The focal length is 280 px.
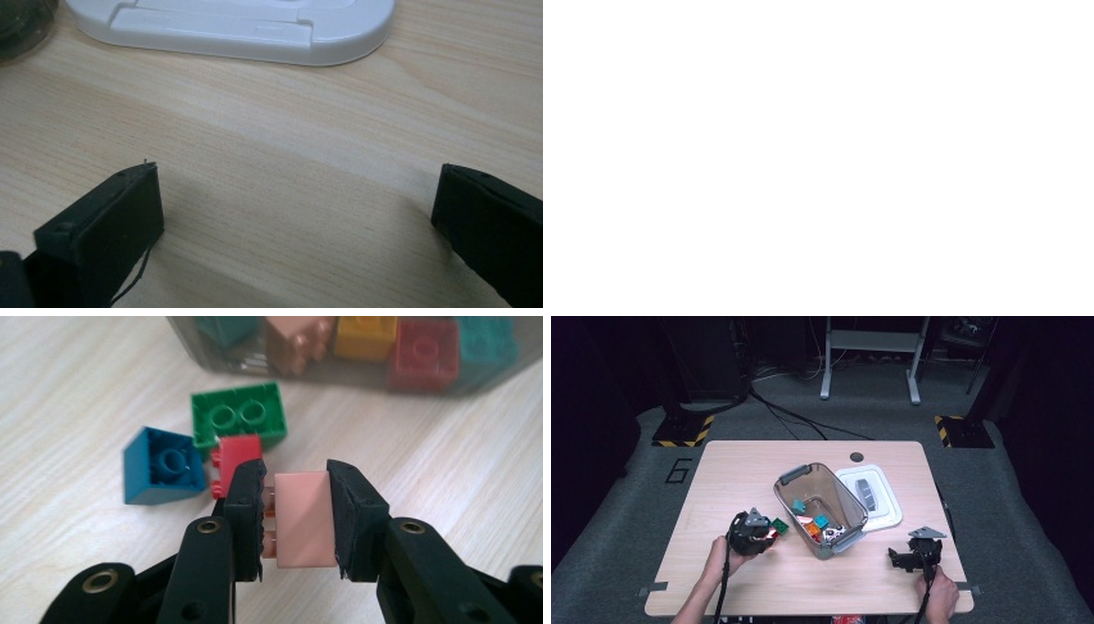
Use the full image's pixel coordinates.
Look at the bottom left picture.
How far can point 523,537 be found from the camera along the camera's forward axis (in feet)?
0.470

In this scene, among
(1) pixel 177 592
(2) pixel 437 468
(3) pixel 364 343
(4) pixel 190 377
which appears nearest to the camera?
(1) pixel 177 592

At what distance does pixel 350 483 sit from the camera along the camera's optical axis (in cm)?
8.7

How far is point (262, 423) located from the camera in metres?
0.147

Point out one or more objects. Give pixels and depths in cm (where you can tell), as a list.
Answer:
- pink brick (303, 519): 9.6 cm
- red brick (237, 453): 11.4 cm
- blue brick (160, 467): 13.9 cm
- clear bin (192, 335)
- green brick (240, 421): 15.0 cm

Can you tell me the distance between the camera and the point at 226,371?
0.177 meters

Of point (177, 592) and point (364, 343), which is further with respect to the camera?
point (364, 343)

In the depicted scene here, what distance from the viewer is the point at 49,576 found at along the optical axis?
0.482 ft

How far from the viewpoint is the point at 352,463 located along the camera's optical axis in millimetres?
160

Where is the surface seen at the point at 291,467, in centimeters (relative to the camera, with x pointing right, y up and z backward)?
(1.2, 0.2, -16.1)

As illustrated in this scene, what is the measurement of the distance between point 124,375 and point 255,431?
0.108 meters

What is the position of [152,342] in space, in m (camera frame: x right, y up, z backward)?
(-0.084, 0.090, -0.195)

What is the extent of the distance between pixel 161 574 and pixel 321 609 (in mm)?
95

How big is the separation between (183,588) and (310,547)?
0.051 meters

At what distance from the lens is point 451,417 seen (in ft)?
0.546

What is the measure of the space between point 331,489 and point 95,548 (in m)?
0.133

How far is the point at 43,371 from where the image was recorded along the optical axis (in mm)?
191
